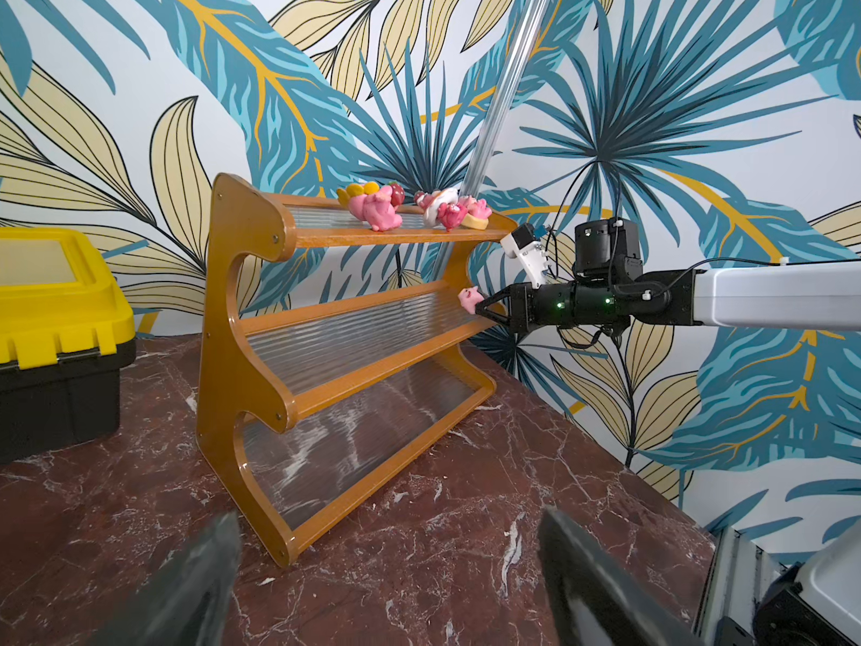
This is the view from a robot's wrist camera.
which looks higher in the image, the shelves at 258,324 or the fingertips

the shelves at 258,324

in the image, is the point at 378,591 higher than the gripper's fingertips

no

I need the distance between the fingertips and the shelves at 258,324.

35 centimeters

